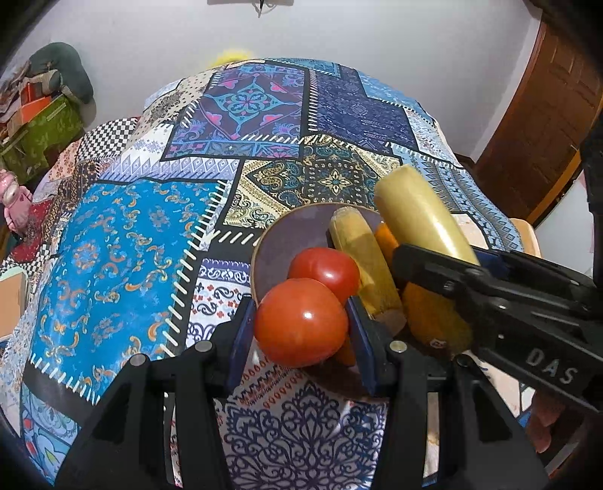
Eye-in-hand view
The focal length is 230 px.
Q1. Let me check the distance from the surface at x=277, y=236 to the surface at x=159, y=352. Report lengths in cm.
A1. ~13.2 cm

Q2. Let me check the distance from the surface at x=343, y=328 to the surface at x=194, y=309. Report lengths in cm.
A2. ~11.0 cm

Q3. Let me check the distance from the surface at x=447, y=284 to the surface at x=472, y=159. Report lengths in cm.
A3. ~242.3 cm

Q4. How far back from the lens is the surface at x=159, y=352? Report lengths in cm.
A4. ~12.7 cm

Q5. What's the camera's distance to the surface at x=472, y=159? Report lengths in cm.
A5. ~170.2 cm

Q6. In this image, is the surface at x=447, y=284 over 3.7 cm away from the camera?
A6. Yep

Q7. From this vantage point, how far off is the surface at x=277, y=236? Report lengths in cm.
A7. ~19.3 cm

